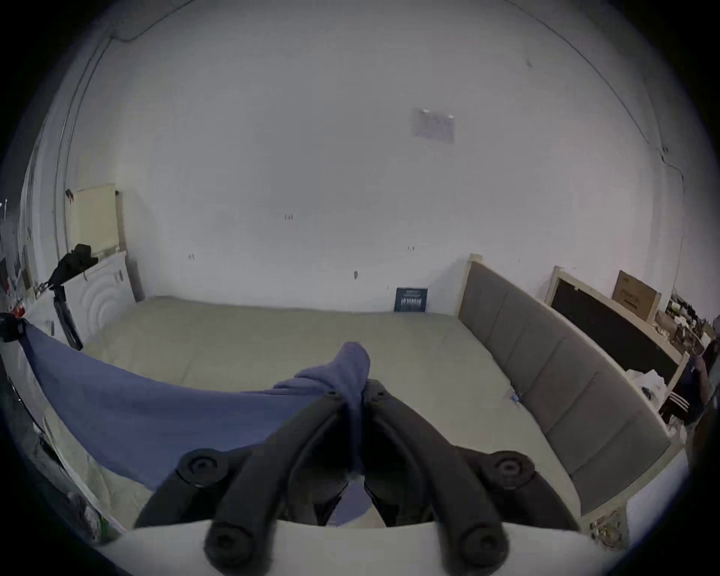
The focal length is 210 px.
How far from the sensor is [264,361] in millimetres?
693

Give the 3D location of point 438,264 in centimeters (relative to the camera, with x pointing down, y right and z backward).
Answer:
(-12.6, 41.5, -108.5)

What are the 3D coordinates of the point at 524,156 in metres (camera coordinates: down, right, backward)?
(-0.771, 0.959, -0.843)

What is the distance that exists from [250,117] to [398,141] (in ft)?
2.436

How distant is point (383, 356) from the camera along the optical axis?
0.777 m

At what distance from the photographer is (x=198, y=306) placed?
3.274ft

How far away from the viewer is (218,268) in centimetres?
101.6

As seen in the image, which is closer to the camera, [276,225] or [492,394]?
[492,394]

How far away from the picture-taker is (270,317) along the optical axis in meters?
0.980

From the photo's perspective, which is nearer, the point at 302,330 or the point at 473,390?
the point at 473,390

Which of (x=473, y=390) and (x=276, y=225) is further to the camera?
(x=276, y=225)

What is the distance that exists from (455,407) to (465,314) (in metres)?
0.564

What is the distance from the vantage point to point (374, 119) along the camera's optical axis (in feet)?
2.595

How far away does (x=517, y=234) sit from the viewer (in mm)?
1030

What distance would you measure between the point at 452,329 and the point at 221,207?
1302 millimetres

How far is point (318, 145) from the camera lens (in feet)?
2.726

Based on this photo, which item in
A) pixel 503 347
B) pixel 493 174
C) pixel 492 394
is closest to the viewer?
pixel 492 394

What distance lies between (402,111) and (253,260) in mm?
1058

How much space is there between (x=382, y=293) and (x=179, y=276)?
125.9cm

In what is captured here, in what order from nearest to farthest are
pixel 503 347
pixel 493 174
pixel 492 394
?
pixel 492 394
pixel 503 347
pixel 493 174

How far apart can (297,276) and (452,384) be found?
85.8 centimetres

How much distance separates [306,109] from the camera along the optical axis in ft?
2.460

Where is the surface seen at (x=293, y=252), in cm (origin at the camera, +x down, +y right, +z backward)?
(-18.1, -33.1, -101.9)
